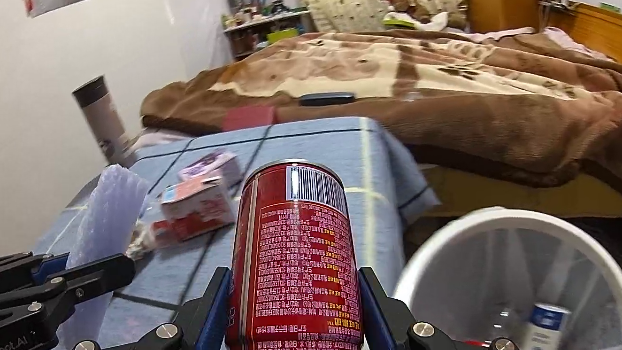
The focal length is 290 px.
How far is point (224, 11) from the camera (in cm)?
209.3
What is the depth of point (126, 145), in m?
0.51
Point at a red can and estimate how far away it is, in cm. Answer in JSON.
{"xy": [293, 325], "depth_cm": 8.3}
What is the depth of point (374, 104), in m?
0.61
